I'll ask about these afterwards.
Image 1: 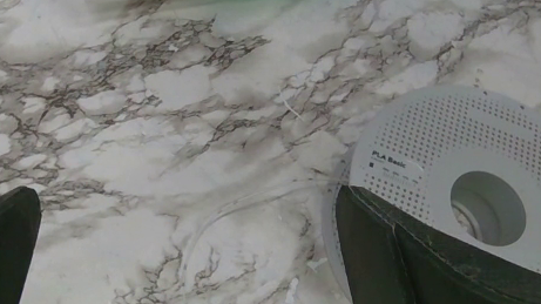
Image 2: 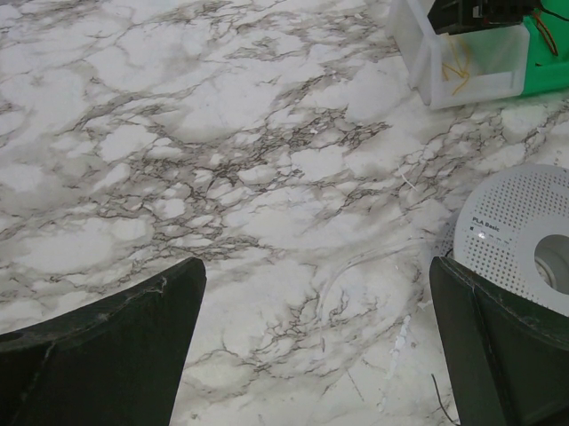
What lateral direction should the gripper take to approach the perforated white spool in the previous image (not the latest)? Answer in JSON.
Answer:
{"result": "right"}
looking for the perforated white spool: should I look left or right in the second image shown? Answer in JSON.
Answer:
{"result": "right"}
